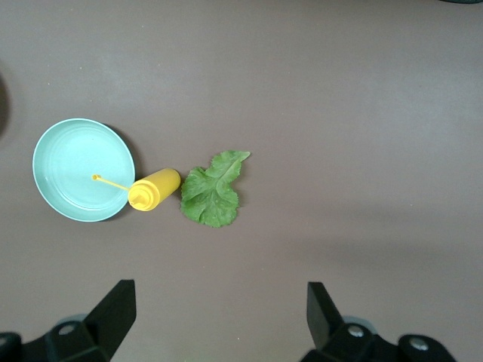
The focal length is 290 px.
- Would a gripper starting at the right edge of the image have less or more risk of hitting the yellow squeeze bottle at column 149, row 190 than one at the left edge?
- Less
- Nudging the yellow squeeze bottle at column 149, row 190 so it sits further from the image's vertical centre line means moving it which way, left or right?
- Left
